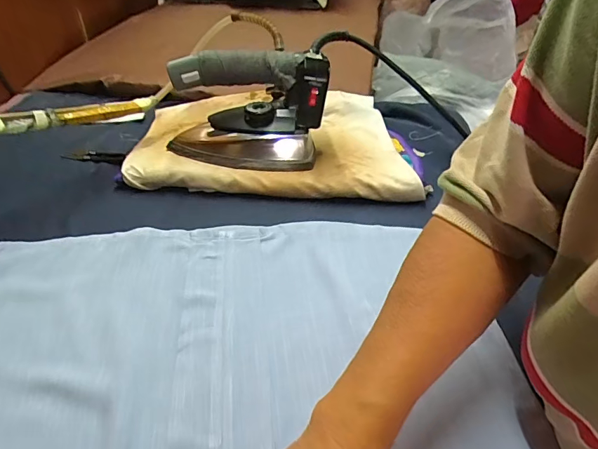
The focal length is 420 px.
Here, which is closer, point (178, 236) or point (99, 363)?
point (99, 363)

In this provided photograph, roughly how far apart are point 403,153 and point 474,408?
0.363m

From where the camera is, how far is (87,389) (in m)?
0.334

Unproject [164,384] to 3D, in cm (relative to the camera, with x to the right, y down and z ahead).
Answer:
(-11.0, 13.1, 34.3)

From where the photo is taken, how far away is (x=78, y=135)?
613 millimetres

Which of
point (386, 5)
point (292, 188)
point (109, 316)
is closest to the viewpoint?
point (109, 316)

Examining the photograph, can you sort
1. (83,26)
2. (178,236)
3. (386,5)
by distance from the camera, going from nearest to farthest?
(178,236)
(83,26)
(386,5)

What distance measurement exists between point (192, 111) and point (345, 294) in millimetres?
421

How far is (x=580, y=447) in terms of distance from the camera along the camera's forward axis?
10.72 inches

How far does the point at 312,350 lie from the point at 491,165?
0.211m

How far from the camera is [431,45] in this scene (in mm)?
1670

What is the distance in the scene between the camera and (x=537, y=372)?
27.4cm

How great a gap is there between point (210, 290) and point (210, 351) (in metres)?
0.069

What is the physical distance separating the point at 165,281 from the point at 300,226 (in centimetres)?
16.3

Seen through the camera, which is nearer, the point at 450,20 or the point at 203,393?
the point at 203,393

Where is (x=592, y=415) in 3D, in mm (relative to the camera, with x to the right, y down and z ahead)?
(167, 109, 239)

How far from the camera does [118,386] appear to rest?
1.105 feet

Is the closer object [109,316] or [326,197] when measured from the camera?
[109,316]

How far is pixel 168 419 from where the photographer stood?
0.321 metres

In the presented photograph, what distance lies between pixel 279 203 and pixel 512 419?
13.20 inches

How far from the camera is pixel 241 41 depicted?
0.670 m

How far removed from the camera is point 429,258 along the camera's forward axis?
11.50 inches

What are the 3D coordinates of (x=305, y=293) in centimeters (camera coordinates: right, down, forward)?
(0.7, 6.9, 41.6)
